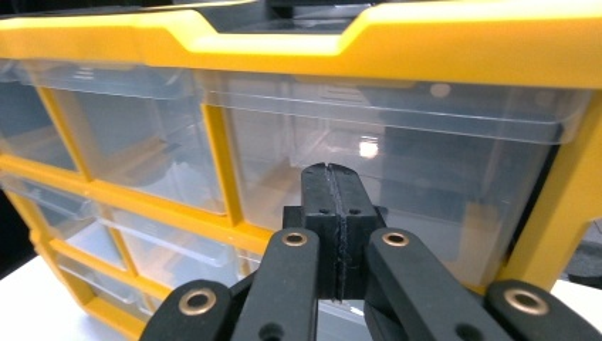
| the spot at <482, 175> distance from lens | 10 cm |
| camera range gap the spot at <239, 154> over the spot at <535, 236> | 5 cm |
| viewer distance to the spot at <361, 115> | 9 cm |
